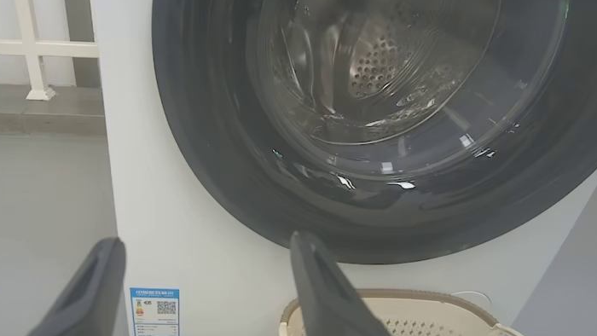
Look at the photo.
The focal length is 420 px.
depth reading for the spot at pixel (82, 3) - 1163 millimeters
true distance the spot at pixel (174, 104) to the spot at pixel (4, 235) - 638 millimeters
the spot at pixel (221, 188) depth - 439 millimeters
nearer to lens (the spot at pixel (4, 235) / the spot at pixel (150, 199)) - The spot at pixel (150, 199)
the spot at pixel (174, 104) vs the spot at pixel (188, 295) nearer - The spot at pixel (174, 104)
